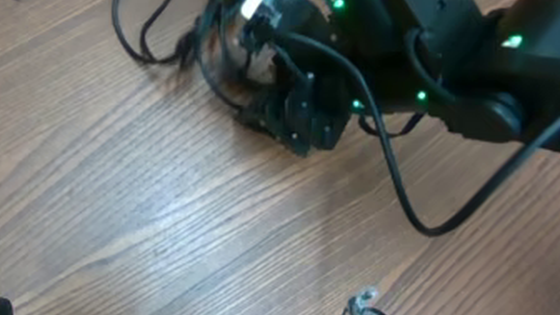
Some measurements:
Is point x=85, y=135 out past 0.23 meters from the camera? yes
